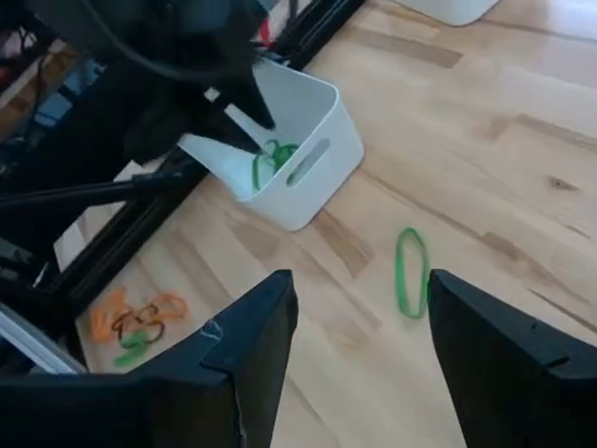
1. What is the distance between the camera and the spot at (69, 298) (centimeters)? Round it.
55 centimeters
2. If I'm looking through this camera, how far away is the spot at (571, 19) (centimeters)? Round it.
36 centimeters
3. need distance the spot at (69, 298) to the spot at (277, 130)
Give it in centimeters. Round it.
35 centimeters
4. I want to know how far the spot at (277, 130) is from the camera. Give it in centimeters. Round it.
49 centimeters
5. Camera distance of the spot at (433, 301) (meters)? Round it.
0.10 meters
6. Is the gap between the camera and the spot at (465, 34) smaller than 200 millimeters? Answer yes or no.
No
